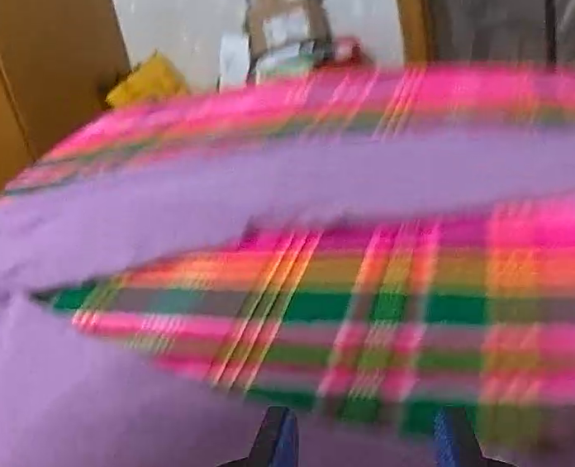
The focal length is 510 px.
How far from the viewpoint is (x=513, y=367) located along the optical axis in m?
0.215

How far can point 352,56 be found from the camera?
4.345ft

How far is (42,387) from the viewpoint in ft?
0.922

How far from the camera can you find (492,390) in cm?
20.8

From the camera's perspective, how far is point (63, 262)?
0.406 m

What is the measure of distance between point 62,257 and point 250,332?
0.220 metres

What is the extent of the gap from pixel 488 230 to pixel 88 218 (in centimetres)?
34.3

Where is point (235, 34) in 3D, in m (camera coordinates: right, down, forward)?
(-0.166, -0.582, 1.413)

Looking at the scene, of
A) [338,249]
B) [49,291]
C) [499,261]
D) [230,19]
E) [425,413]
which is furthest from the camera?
[230,19]

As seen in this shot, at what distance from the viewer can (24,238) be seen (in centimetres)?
46.9

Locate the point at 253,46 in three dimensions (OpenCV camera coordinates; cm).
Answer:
(-11.1, -53.5, 139.6)

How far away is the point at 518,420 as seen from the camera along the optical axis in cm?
19.1

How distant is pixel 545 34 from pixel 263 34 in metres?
0.920

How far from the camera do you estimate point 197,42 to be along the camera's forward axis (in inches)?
62.94

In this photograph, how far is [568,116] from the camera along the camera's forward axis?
1.421ft

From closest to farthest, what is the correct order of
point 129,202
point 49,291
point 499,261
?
point 499,261 < point 49,291 < point 129,202

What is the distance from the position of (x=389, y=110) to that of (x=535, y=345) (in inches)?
14.10

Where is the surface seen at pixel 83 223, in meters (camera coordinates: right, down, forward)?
(-0.190, -0.012, 0.445)

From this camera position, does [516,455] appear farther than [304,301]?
No

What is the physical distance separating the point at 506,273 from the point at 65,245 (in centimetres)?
35.8

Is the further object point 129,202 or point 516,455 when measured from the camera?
point 129,202

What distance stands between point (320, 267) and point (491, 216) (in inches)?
4.67

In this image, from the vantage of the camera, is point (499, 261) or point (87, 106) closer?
point (499, 261)
